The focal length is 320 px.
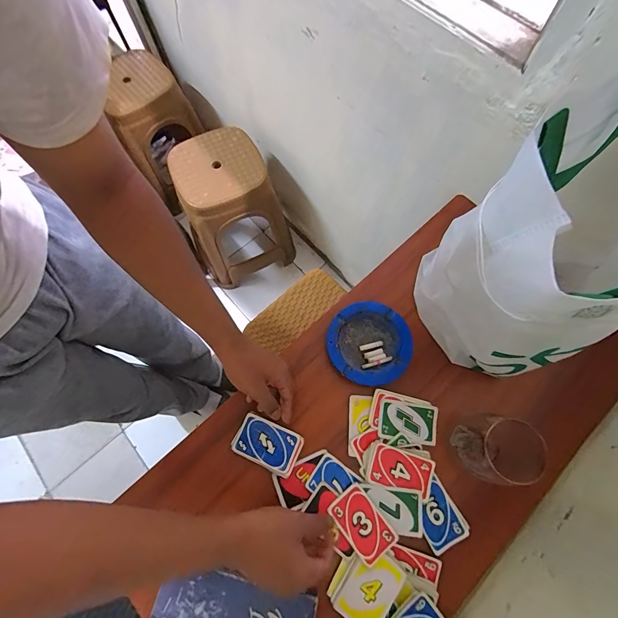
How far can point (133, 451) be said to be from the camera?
115.6 cm

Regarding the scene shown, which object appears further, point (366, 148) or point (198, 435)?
point (366, 148)

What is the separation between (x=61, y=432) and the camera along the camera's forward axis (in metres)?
1.12

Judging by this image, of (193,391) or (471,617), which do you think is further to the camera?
(193,391)

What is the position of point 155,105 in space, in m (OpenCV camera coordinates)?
(-0.540, -0.718, 1.138)

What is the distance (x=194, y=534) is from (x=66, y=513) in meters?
0.11

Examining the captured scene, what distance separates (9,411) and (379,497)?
21.73 inches

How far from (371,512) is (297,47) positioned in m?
0.88

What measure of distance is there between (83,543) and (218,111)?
1341 millimetres

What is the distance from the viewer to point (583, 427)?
0.47 metres

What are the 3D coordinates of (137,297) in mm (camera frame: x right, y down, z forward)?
(-335, -23, 633)

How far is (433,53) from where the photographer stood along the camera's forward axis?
493 millimetres

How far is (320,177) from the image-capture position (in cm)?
98.7

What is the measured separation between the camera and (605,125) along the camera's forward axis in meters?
0.36

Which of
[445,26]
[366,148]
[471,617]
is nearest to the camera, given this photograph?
[471,617]

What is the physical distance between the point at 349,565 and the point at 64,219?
0.65m

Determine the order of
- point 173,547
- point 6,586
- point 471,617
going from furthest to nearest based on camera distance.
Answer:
point 471,617 > point 173,547 > point 6,586

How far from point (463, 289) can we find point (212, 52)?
1.08 metres

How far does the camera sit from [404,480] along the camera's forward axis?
1.468 ft

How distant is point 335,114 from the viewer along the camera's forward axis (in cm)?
74.2

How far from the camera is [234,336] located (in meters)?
0.41

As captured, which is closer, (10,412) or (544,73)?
(544,73)

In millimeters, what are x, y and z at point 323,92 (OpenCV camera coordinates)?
(33, -480, 716)
